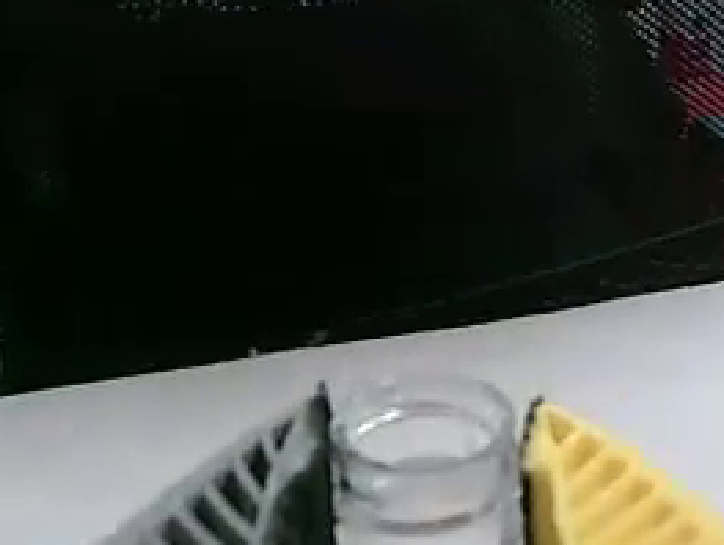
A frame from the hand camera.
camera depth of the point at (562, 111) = 60.9 cm
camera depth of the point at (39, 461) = 39.9 cm
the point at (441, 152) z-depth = 61.6 cm
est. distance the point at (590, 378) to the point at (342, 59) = 23.0 cm
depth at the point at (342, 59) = 57.6 cm
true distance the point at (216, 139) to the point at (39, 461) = 23.3 cm
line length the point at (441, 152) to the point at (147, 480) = 28.1 cm
